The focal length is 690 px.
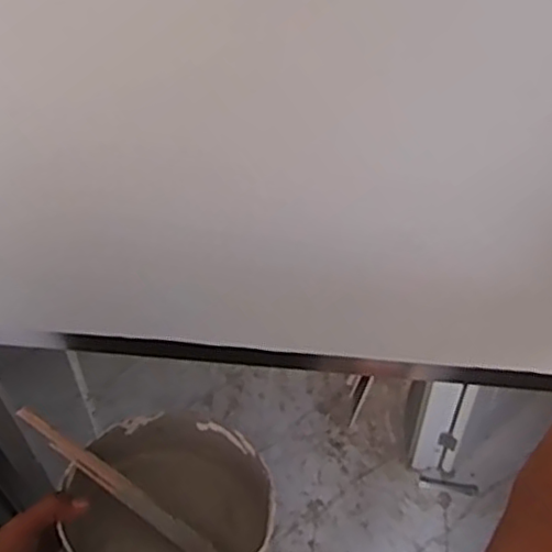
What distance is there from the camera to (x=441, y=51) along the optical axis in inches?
14.88

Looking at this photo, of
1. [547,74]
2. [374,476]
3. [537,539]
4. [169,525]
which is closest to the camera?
[537,539]

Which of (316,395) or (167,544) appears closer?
(167,544)

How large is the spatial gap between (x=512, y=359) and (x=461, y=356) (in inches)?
1.20

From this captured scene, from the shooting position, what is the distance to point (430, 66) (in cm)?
38.5

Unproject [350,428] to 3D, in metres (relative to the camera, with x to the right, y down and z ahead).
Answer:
(0.285, 0.588, 2.672)

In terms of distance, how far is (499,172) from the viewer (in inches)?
15.24

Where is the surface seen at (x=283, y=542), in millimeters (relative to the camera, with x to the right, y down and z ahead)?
(24, 942, 2442)

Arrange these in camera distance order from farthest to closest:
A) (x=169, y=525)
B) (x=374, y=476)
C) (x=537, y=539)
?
(x=374, y=476)
(x=169, y=525)
(x=537, y=539)

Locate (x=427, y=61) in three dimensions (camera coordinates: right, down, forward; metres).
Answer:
(0.084, -0.120, 0.384)

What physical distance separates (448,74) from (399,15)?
1.64 inches

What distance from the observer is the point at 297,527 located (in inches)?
96.41

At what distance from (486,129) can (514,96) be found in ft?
0.075

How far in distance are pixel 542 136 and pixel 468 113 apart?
0.137ft

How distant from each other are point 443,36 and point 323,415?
2436 millimetres

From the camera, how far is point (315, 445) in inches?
104.52

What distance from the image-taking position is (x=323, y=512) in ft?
8.156

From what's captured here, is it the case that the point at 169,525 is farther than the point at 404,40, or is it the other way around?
the point at 169,525

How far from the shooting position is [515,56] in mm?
361

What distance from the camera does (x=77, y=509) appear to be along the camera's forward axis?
551 mm

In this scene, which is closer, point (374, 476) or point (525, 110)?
point (525, 110)

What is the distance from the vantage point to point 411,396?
2694mm

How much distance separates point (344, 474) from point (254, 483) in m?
2.070
